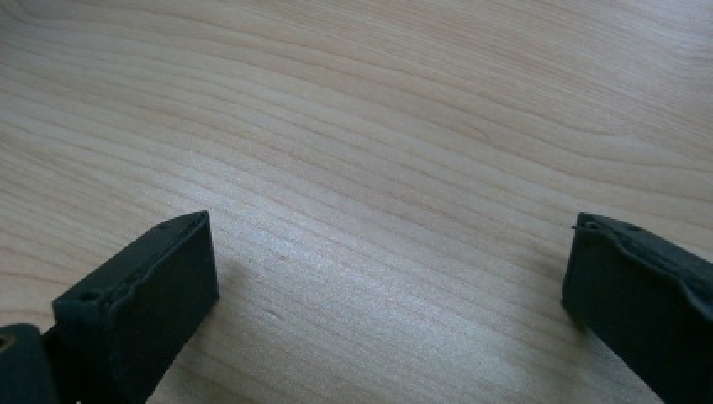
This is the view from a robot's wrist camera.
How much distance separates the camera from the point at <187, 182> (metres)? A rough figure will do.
About 0.11 m.
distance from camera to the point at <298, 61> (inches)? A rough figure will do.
About 5 in.
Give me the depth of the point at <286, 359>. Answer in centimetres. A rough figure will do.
About 9 cm.
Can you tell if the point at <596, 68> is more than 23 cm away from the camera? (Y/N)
N.
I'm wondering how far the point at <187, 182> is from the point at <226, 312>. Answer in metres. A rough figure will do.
About 0.04 m.
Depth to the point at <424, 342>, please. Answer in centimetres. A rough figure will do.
About 9 cm.
